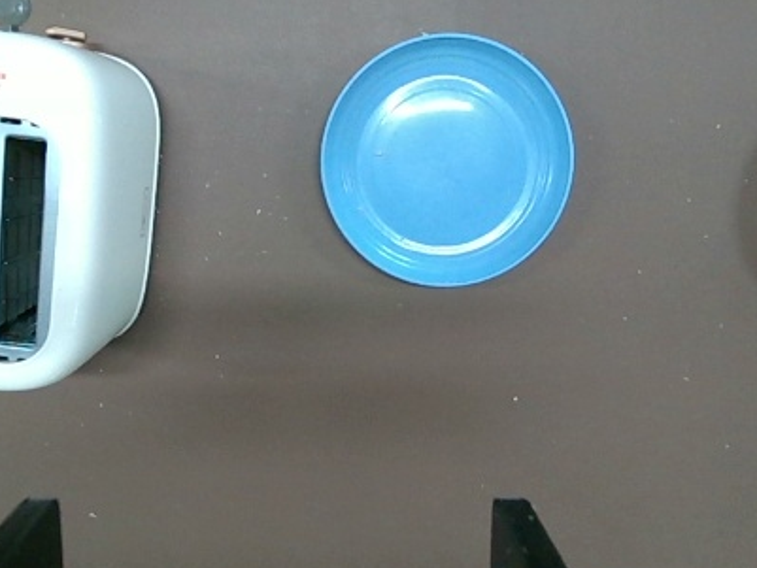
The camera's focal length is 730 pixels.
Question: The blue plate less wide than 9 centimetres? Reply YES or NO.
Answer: NO

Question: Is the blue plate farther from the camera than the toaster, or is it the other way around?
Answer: the blue plate

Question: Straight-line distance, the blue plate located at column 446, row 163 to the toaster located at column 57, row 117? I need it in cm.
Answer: about 30.1 centimetres

